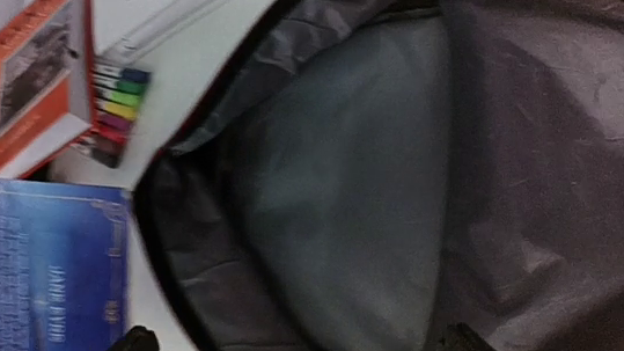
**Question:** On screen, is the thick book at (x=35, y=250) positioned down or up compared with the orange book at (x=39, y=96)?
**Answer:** down

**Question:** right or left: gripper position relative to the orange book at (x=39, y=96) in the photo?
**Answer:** right

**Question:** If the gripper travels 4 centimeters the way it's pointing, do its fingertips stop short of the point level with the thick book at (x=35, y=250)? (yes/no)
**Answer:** yes

